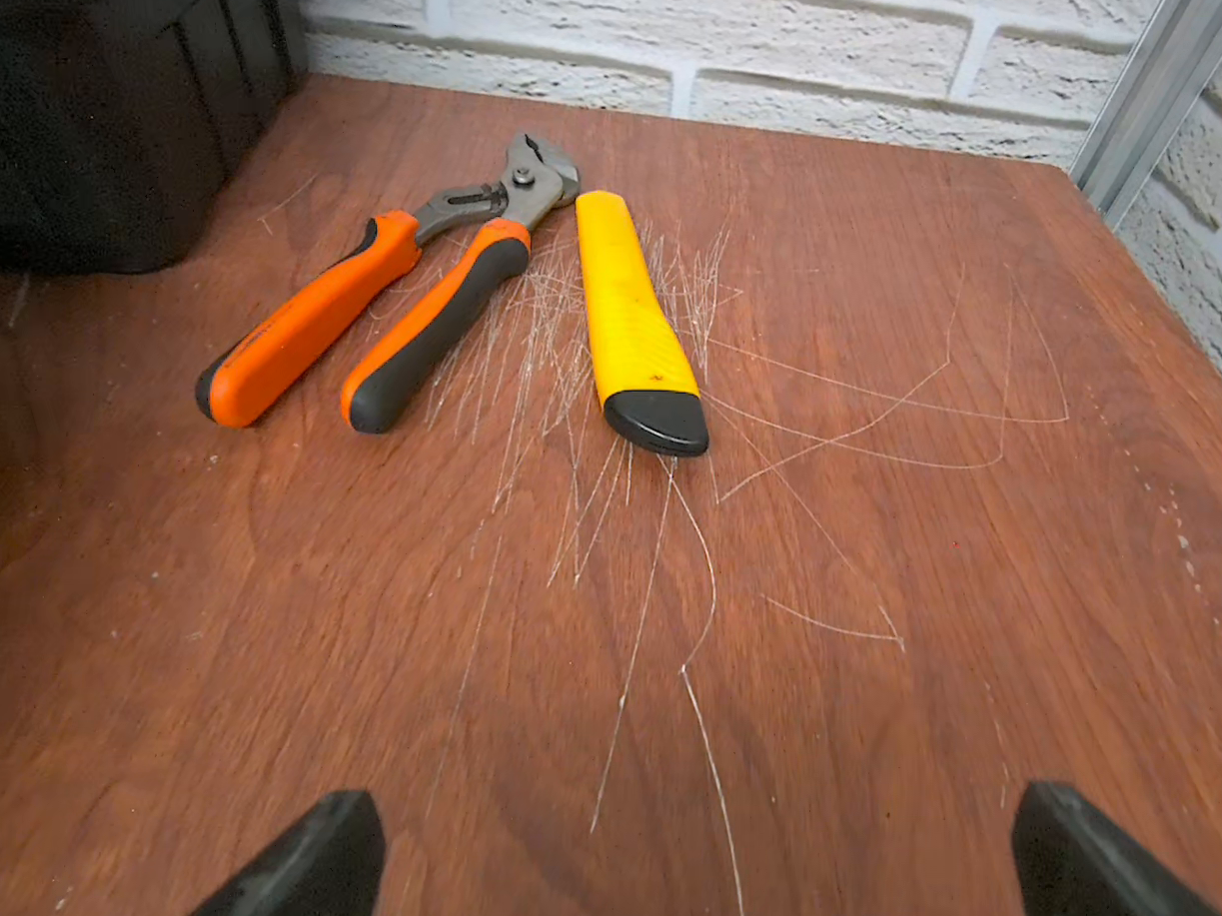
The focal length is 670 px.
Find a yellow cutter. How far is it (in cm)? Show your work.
Pixel: (632, 303)
Edges: (590, 340), (666, 316)
Size in pixels = sqrt((666 - 590)^2 + (340 - 316)^2) = 80 px
Actual size: about 3.0 cm
Depth = focal length * actual size / size in pixels = 670 * 3.0 / 80 = 25.1 cm
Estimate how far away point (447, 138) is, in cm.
34.2
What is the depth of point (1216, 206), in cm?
39.0
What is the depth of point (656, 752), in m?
0.173
